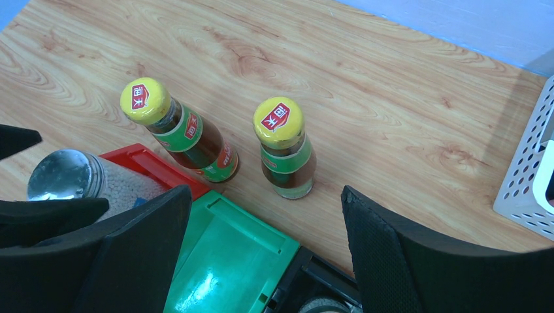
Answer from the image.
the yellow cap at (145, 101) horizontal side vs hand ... left
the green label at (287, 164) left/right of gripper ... right
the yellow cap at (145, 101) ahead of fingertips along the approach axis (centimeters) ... 7
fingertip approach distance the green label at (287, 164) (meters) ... 0.05
